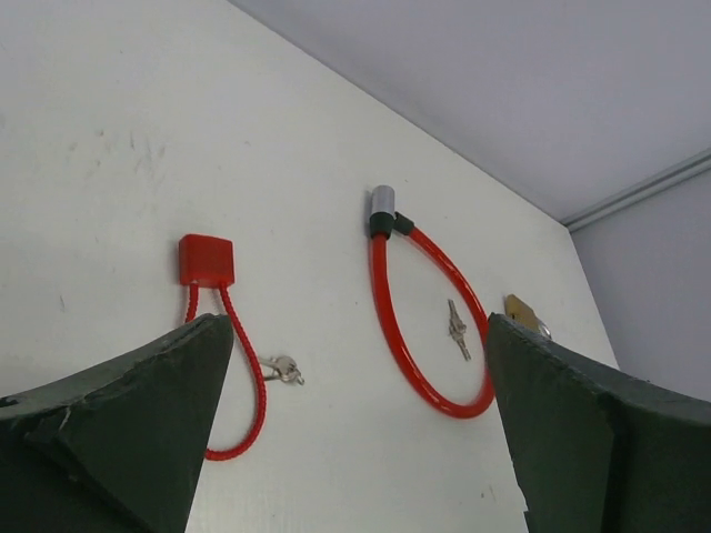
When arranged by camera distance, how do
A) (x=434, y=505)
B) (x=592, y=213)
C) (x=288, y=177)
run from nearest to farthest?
(x=434, y=505), (x=288, y=177), (x=592, y=213)

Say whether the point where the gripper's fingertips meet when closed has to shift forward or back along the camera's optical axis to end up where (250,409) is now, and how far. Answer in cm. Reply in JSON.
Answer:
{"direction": "forward", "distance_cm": 12.9}

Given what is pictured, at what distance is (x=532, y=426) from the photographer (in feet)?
0.355

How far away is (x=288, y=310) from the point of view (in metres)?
0.331

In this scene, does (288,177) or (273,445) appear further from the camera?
(288,177)

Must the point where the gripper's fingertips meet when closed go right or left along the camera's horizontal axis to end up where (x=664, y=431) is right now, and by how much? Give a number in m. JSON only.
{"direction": "right", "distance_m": 0.044}

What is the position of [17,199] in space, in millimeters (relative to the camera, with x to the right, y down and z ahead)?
(-186, -39, 237)

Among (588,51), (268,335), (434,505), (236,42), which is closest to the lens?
(268,335)

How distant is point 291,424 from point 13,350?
16.2cm

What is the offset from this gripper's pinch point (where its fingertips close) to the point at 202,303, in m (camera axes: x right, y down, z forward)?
(-0.101, 0.003, 0.136)

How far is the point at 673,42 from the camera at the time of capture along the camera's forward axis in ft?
1.865

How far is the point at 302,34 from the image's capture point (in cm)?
50.4

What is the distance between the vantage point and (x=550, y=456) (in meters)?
0.098

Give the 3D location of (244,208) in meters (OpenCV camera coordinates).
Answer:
(-0.088, -0.050, 0.344)

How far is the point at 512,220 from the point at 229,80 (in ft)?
1.659

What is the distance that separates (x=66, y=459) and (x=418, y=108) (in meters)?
0.621

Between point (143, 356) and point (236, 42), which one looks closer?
point (143, 356)

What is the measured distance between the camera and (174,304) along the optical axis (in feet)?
0.895

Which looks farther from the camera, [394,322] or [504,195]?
[504,195]

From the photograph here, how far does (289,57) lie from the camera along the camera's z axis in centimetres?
47.4

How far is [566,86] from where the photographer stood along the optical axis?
2.009 feet

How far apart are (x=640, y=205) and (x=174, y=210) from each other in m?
0.897

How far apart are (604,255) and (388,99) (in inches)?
23.10

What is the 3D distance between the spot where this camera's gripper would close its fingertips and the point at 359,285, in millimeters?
248

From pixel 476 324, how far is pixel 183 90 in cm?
38.2

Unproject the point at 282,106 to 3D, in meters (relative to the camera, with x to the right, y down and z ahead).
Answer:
(-0.072, -0.163, 0.430)

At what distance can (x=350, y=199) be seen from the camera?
1.449ft
